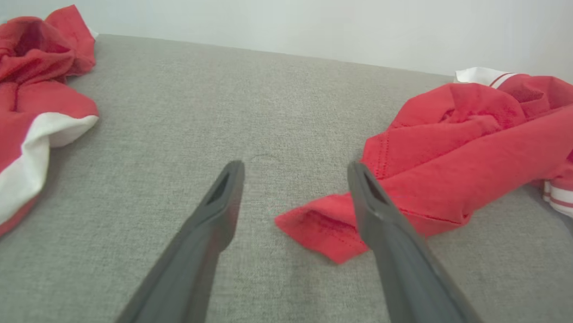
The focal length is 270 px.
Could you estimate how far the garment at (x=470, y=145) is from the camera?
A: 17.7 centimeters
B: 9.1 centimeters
A
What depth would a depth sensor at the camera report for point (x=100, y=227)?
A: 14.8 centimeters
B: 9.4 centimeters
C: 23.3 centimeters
A
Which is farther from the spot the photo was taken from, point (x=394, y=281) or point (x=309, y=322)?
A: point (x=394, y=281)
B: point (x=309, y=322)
B
